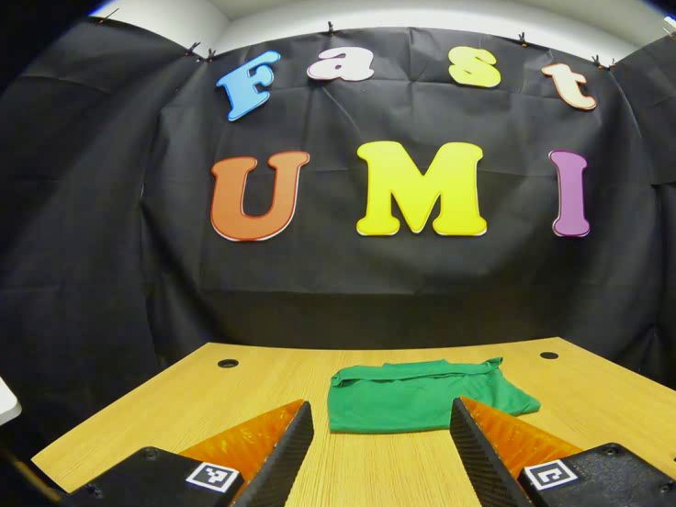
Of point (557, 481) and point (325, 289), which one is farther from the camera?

Point (325, 289).

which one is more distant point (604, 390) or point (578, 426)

Point (604, 390).

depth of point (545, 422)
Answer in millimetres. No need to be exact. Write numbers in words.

Two hundred ninety-six millimetres.

